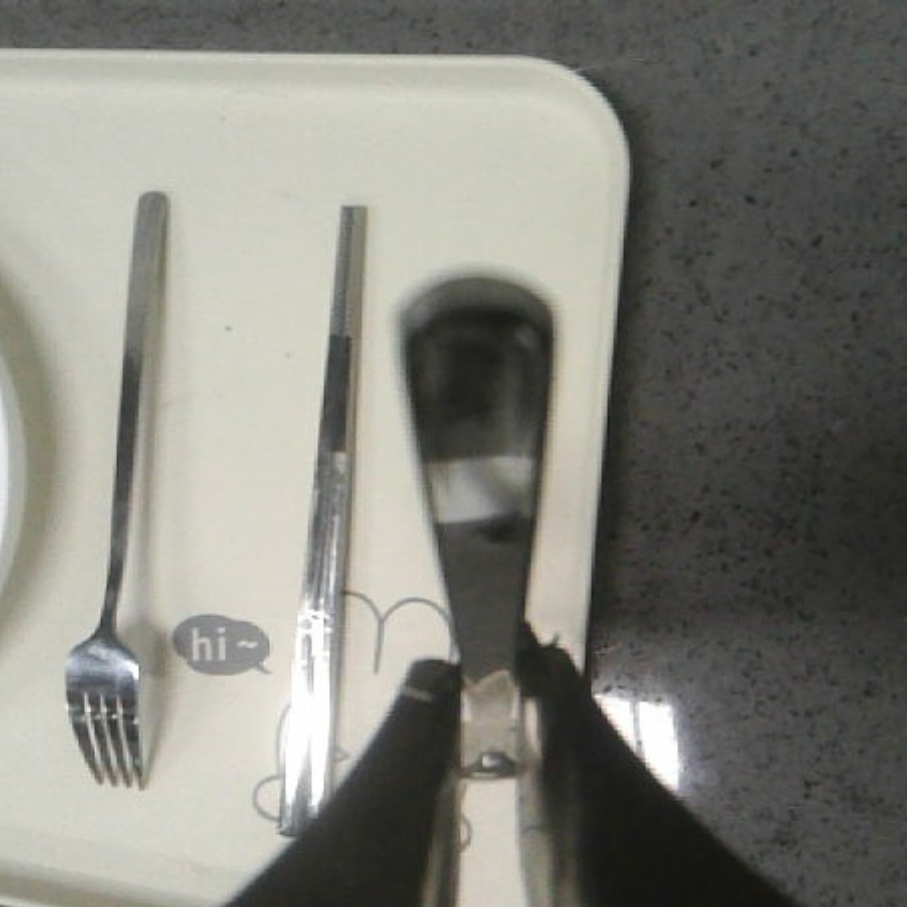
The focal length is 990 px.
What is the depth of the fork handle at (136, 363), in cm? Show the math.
Actual size: about 13.8 cm
Edge pixels: (110, 629), (154, 191)
Size in the image = sqrt((154 - 110)^2 + (629 - 191)^2) = 440 px
Depth = focal length * actual size / size in the image = 990 * 13.8 / 440 = 31.1 cm
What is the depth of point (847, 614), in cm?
27.0
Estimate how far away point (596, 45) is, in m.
0.29
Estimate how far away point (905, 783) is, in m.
0.26
